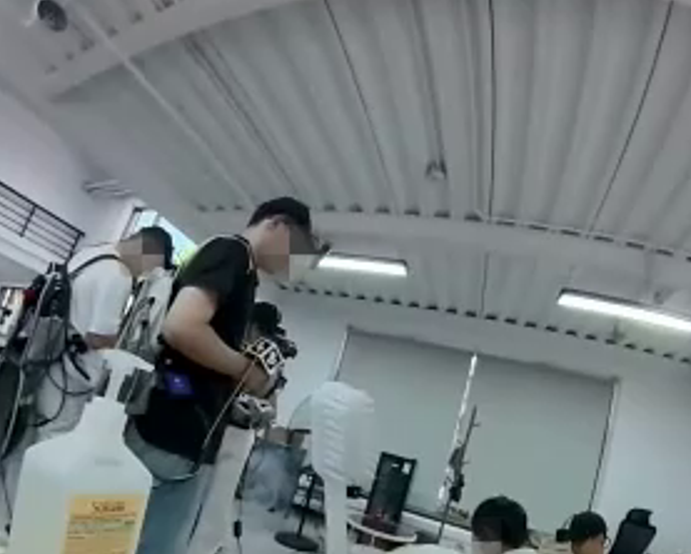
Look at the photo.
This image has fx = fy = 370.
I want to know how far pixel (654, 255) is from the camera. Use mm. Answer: 2372 millimeters.
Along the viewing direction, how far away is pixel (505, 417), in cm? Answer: 391.0 centimeters.
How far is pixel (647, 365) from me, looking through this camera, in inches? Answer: 142.1 inches.
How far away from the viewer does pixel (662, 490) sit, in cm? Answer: 291.9 centimeters.
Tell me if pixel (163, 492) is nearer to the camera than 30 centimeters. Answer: No.
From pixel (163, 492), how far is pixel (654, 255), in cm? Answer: 322.0 centimeters.
